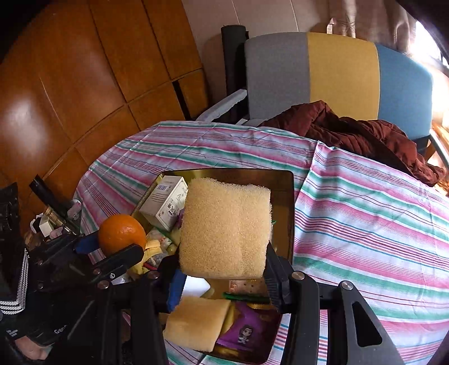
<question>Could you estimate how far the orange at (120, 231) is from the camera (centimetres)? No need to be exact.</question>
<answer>14 cm</answer>
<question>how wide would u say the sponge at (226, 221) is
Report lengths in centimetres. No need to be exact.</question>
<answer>5 cm</answer>
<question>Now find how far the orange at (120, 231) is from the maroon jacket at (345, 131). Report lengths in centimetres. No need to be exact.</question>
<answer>59 cm</answer>
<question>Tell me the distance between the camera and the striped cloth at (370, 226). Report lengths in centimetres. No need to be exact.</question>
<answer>21 cm</answer>
